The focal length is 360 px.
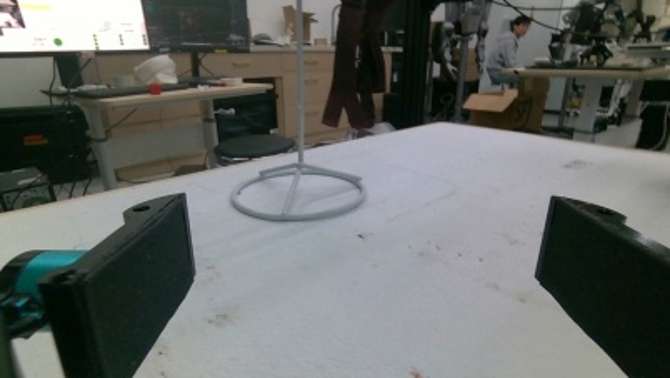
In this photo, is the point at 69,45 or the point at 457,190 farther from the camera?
the point at 69,45

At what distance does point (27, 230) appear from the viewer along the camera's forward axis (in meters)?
0.300

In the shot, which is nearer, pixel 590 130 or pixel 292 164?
pixel 292 164

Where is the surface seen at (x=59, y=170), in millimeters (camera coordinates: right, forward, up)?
(-1750, 2247, 116)

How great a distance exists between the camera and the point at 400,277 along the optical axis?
0.776ft

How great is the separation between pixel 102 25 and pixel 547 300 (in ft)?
5.850

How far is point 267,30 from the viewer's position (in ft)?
10.139

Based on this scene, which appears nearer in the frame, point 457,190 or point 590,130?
point 457,190

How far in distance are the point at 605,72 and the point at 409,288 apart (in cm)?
192.3

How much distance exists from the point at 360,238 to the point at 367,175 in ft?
0.523

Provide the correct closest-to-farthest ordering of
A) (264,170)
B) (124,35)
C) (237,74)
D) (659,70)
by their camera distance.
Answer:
(264,170) < (124,35) < (659,70) < (237,74)

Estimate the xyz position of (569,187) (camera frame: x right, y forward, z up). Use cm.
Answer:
(25.3, 39.3, 0.2)

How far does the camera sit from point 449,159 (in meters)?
0.498

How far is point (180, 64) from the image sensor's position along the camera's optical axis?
1966 millimetres

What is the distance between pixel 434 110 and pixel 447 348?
3768 mm

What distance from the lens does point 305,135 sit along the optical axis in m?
3.147

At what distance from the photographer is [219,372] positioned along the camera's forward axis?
0.165 m

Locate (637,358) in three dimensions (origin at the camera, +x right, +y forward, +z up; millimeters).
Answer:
(56, 67, -31)

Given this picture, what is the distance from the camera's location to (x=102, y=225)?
0.309 metres

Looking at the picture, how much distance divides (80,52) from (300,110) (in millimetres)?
1512

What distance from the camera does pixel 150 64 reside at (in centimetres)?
164.4

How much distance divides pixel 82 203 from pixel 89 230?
72mm

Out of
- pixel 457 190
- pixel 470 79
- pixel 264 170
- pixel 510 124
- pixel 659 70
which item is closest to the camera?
pixel 457 190
